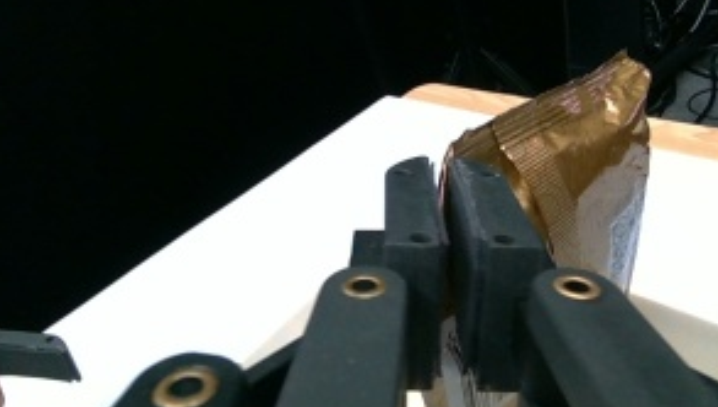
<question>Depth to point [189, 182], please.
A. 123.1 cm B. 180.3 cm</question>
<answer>A.</answer>
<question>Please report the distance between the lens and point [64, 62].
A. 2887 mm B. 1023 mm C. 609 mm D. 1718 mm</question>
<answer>B.</answer>
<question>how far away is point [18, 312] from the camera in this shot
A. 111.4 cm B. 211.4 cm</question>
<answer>A.</answer>
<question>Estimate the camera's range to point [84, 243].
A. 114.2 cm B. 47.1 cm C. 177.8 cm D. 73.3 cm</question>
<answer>A.</answer>
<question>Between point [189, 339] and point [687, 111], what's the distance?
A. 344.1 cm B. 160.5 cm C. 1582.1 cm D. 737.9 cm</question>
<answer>B.</answer>
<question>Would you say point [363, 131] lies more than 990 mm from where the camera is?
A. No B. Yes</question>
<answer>A.</answer>
